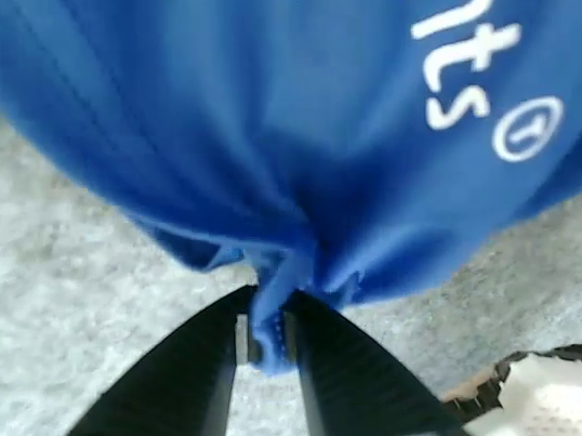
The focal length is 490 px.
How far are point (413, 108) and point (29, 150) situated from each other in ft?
0.26

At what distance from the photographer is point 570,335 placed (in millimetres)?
195

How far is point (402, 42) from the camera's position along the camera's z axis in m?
0.10

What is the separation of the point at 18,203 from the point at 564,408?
0.21 meters

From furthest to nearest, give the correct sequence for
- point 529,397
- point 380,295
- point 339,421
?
point 529,397 → point 380,295 → point 339,421

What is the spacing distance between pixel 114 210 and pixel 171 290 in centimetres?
3.0

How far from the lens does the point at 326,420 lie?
87 millimetres

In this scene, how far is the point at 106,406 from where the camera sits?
0.09 m

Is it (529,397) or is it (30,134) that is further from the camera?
(529,397)

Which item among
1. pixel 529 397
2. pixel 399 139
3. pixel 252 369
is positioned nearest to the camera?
pixel 399 139

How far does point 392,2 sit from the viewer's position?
3.64 inches

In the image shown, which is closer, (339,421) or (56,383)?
(339,421)

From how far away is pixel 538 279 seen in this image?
16.7 centimetres

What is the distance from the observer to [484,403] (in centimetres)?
21.6

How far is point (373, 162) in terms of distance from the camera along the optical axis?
112 millimetres

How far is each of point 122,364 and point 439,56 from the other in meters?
0.12

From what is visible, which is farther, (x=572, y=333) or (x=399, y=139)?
(x=572, y=333)

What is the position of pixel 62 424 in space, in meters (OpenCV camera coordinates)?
(-0.074, 0.067, 0.158)

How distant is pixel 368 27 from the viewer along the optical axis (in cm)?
9.5

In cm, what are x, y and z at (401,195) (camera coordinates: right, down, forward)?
(2.5, -0.5, 11.2)

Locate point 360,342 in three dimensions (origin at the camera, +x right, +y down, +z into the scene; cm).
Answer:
(1.6, 2.8, 10.8)

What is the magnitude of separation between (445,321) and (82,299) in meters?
0.12

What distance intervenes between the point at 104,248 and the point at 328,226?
5.4 centimetres
